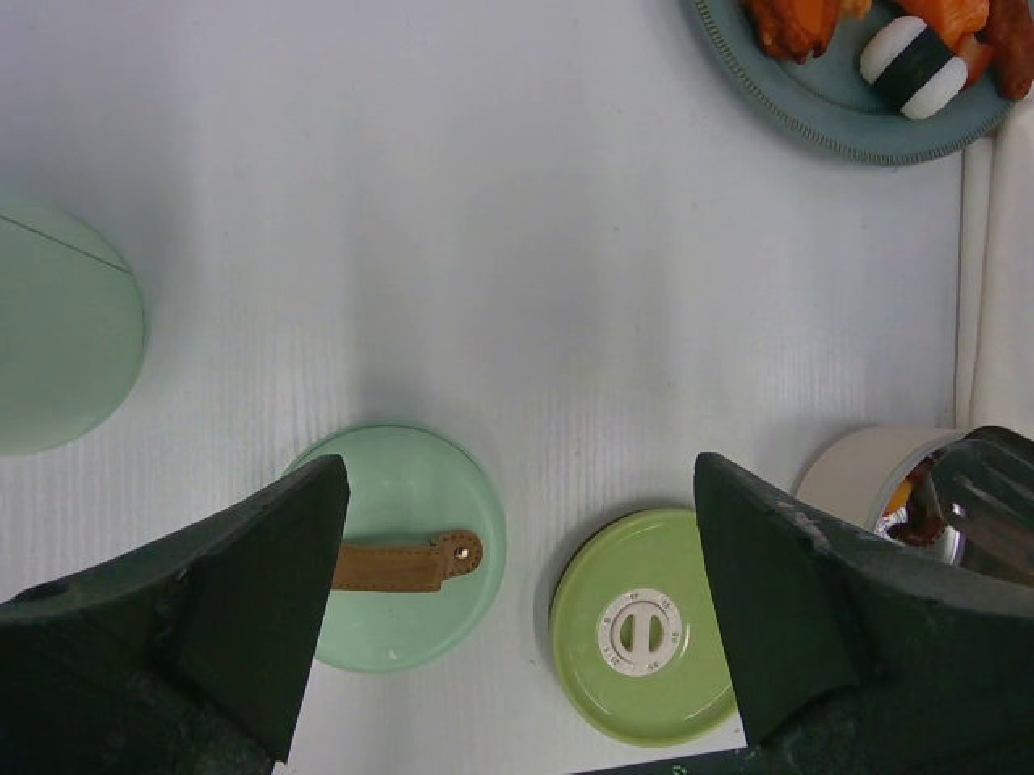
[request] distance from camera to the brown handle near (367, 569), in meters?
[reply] approximately 0.252 meters
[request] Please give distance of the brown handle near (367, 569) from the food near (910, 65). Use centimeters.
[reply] approximately 33.8 centimeters
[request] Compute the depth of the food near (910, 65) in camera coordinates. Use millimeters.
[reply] approximately 297 millimeters
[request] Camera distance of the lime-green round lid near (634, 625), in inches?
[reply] approximately 11.8 inches
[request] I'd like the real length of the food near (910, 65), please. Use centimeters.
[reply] approximately 4.8 centimeters
